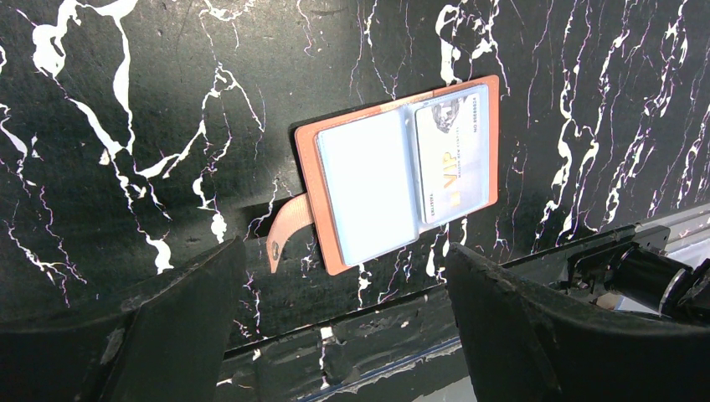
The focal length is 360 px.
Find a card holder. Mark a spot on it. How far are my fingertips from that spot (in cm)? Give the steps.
Where the fingertips would meet: pixel (342, 248), depth ≈ 14.9 cm
Card holder: pixel (398, 158), depth ≈ 24.2 cm
Ahead = object depth - fingertip depth = 24.2 - 14.9 = 9.3 cm
Right of the fingertips ≈ 3.5 cm
Down from the fingertips ≈ -4.8 cm
Total distance = sqrt(ahead^2 + right^2 + down^2) = sqrt(9.3^2 + 3.5^2 + (-4.8)^2) = 11.0 cm
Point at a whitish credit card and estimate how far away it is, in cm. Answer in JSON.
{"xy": [452, 121], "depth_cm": 25.0}
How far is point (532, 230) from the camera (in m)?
0.35
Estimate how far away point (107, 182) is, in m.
0.18
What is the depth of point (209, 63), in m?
0.18
